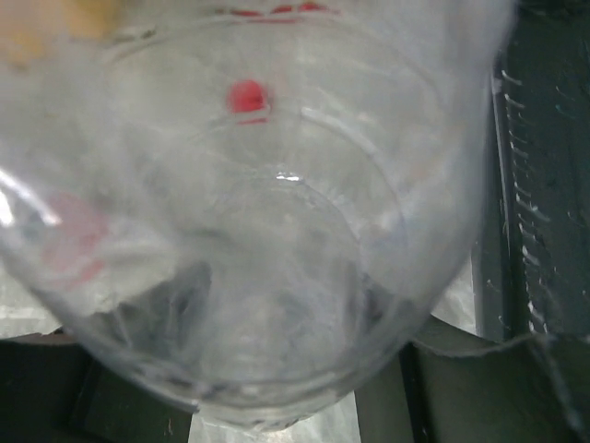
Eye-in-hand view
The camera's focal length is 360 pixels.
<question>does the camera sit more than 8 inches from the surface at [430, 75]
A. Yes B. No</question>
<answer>A</answer>
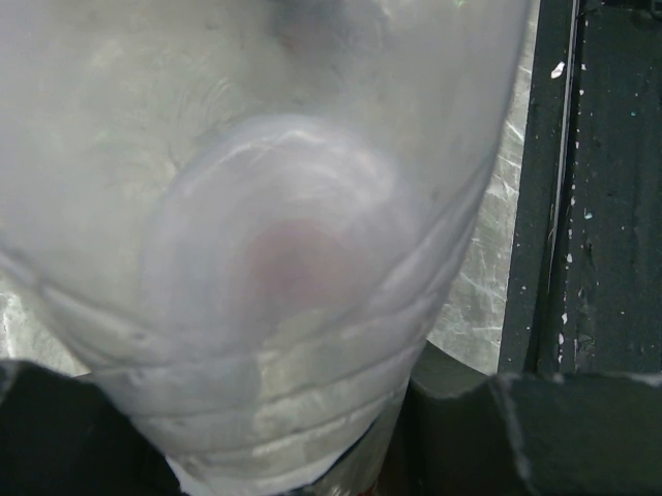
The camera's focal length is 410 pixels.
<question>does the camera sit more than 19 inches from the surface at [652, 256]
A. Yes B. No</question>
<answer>B</answer>
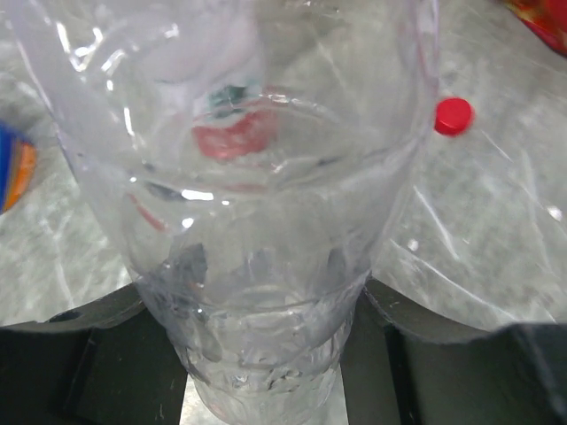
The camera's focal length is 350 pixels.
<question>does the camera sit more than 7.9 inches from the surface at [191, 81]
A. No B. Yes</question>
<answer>B</answer>
